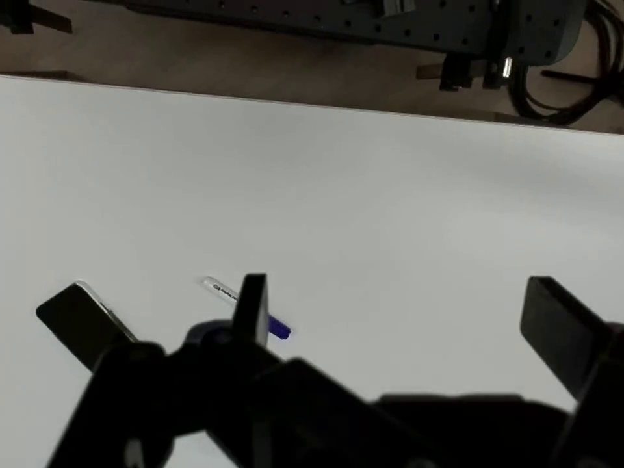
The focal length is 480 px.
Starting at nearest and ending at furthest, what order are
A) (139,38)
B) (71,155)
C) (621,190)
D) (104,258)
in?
(71,155)
(104,258)
(621,190)
(139,38)

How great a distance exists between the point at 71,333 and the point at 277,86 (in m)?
0.89

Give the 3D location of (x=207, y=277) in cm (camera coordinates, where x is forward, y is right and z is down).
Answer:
(59.7, -13.2, 5.4)

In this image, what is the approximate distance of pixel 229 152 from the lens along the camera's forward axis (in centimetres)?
54.5

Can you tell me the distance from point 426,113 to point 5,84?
1.08m

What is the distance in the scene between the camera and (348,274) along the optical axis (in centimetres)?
61.5

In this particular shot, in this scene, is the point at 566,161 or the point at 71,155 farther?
the point at 566,161

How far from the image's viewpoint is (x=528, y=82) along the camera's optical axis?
132.9cm

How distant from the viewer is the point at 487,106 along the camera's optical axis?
4.437ft

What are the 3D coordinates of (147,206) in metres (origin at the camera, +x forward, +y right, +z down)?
(0.557, -0.193, -0.032)

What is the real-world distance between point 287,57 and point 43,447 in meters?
1.03

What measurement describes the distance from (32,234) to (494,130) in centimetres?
55.5

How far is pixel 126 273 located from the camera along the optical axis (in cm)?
58.4

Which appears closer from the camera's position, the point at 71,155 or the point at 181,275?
the point at 71,155

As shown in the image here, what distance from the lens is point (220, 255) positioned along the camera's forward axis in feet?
1.93

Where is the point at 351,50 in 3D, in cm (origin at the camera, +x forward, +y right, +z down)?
(128.0, 10.5, -49.2)

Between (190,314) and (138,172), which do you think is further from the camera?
(190,314)

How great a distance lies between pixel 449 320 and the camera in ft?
2.15

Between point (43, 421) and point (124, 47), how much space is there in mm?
944

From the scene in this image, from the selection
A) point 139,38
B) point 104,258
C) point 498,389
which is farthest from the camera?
point 139,38

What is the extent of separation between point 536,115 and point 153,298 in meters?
1.18

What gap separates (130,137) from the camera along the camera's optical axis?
1.732ft

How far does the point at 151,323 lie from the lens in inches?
24.04
